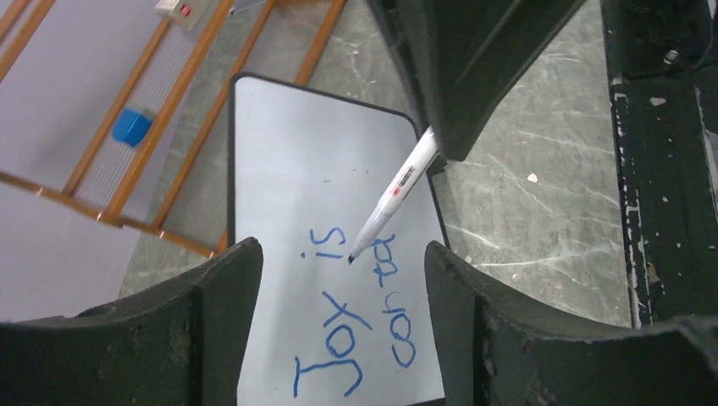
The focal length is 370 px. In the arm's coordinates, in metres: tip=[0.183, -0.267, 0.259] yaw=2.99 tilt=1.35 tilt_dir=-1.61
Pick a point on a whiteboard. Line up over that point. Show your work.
Whiteboard: at (342, 350)
Going straight down, the gripper lands at: (467, 322)
Error right in the picture ≈ -0.065 m
Error up in the picture ≈ -0.030 m
Picture right, in the arm's axes = (cos(yaw), sin(yaw)) = (cos(2.99), sin(2.99)) = (-0.989, 0.151)
Picture up, in the arm's axes = (-sin(yaw), cos(yaw)) = (-0.151, -0.989)
Move = error right · picture right + error up · picture up = -0.065 · (-0.989, 0.151) + (-0.030) · (-0.151, -0.989) = (0.069, 0.020) m
New position = tip + move = (0.183, -0.267) + (0.069, 0.020) = (0.252, -0.247) m
Length of the move = √(0.069² + 0.020²) = 0.072 m
Lined up to begin with (within 0.02 m)? 0.072 ≥ 0.02, so no
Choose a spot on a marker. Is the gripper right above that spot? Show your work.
Marker: at (425, 152)
Going straight down, the gripper lands at: (467, 322)
Error right in the picture ≈ 0.035 m (measured in the arm's xy plane; from this camera angle, the point appears left of the landing spot)
Error up in the picture ≈ 0.043 m
Picture right, in the arm's axes = (cos(yaw), sin(yaw)) = (cos(2.99), sin(2.99)) = (-0.989, 0.151)
Picture up, in the arm's axes = (-sin(yaw), cos(yaw)) = (-0.151, -0.989)
Move = error right · picture right + error up · picture up = 0.035 · (-0.989, 0.151) + 0.043 · (-0.151, -0.989) = (-0.041, -0.037) m
New position = tip + move = (0.183, -0.267) + (-0.041, -0.037) = (0.142, -0.304) m
Length of the move = √((-0.041)² + (-0.037)²) = 0.055 m
Lined up (within 0.02 m)? 0.055 ≥ 0.02, so no
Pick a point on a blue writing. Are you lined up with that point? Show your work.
Blue writing: at (342, 327)
Going straight down, the gripper lands at: (467, 322)
Error right in the picture ≈ -0.067 m
Error up in the picture ≈ -0.014 m
Picture right, in the arm's axes = (cos(yaw), sin(yaw)) = (cos(2.99), sin(2.99)) = (-0.989, 0.151)
Picture up, in the arm's axes = (-sin(yaw), cos(yaw)) = (-0.151, -0.989)
Move = error right · picture right + error up · picture up = -0.067 · (-0.989, 0.151) + (-0.014) · (-0.151, -0.989) = (0.068, 0.004) m
New position = tip + move = (0.183, -0.267) + (0.068, 0.004) = (0.251, -0.263) m
Length of the move = √(0.068² + 0.004²) = 0.068 m
Lined up (within 0.02 m)? 0.068 ≥ 0.02, so no
